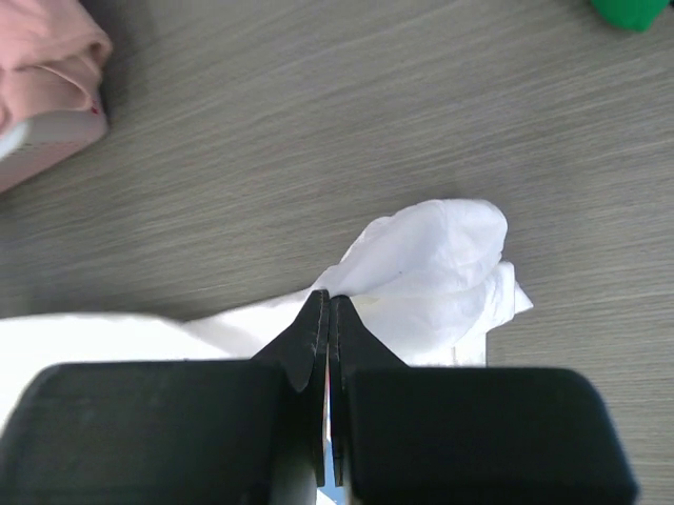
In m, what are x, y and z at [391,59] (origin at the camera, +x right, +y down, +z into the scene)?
(0.039, -0.142, 0.301)

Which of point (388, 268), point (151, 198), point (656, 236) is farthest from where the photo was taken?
point (151, 198)

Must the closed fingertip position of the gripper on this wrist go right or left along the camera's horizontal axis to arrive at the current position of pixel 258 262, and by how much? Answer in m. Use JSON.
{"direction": "left", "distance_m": 0.065}

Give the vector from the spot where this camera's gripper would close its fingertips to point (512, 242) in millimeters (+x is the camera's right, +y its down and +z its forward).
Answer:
(120, -24, 128)

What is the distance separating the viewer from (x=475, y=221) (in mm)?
217

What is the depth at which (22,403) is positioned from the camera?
0.110ft

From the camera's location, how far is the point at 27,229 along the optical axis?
0.461 metres

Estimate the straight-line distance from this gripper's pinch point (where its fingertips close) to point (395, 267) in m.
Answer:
0.049

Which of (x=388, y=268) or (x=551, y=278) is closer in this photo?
(x=388, y=268)

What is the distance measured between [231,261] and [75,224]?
0.659ft

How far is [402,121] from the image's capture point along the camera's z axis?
30.1cm

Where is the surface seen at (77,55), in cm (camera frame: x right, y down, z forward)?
(-20.0, -15.1, 31.2)

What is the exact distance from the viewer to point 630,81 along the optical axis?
9.79 inches

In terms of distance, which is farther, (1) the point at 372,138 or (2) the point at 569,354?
(1) the point at 372,138

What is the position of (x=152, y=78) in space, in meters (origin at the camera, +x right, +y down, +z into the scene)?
(-0.175, -0.163, 0.384)

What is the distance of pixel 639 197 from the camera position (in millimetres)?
250

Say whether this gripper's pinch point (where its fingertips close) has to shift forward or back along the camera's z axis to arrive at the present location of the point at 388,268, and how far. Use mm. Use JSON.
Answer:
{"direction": "forward", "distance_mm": 36}

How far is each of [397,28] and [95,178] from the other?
1.074ft

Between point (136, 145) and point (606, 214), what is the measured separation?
1.302 ft

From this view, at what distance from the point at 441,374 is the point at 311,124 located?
1.033ft

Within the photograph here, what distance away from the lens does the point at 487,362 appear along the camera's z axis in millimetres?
287

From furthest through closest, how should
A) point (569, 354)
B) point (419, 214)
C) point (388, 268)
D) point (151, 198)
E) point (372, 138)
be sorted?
point (151, 198)
point (372, 138)
point (569, 354)
point (419, 214)
point (388, 268)

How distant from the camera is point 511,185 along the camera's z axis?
276 millimetres

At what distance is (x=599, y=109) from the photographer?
0.255 m

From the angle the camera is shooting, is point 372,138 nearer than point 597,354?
No

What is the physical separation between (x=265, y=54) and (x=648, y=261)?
0.315m

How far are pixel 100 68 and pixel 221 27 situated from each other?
108 millimetres
